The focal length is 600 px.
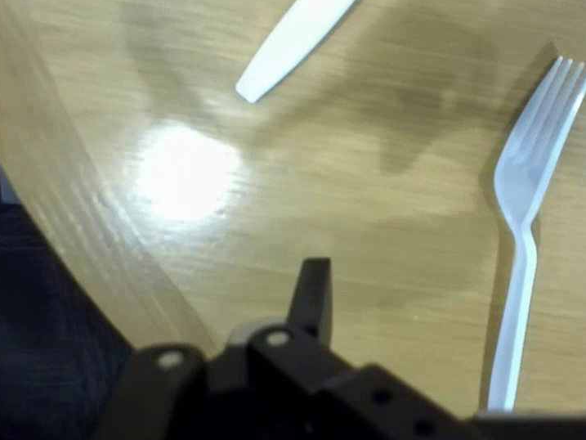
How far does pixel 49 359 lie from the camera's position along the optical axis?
92.7 cm

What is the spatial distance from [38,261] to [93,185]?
2.327ft

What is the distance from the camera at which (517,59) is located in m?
0.184

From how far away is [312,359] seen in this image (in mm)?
109

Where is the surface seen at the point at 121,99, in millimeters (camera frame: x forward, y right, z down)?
(204, -55, -39)

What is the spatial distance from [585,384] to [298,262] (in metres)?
0.126

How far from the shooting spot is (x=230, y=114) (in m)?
0.202

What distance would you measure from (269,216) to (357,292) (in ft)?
0.142

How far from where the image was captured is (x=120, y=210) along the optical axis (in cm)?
21.9

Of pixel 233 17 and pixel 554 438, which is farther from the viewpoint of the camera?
pixel 233 17

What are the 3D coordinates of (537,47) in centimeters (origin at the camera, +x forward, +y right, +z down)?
(18.2, 7.8, -5.5)

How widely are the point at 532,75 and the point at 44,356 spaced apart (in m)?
0.890

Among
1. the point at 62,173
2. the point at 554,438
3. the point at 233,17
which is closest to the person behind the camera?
the point at 554,438

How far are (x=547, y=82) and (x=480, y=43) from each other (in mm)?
25

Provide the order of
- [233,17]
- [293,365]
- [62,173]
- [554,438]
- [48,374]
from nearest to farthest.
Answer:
[554,438], [293,365], [233,17], [62,173], [48,374]

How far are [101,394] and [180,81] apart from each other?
839 mm

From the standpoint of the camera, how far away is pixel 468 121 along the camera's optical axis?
0.635 feet

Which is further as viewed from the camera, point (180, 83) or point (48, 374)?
point (48, 374)

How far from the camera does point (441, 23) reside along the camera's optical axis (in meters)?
0.183

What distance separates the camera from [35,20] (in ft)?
0.646

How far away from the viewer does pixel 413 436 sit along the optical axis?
8.2 centimetres

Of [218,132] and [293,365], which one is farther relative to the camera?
[218,132]

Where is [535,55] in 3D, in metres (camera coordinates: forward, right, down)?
(0.183, 0.078, -0.053)
